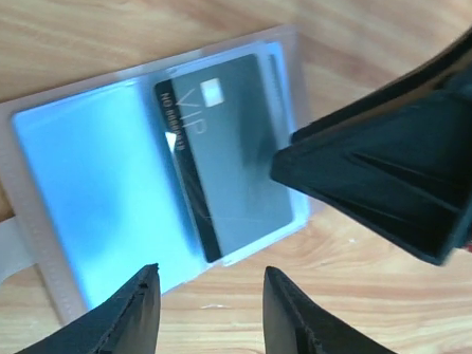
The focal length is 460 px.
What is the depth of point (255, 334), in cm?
26.7
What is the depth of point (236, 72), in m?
0.204
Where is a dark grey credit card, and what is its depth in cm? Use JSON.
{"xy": [214, 106], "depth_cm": 20.0}
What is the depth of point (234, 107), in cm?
20.5
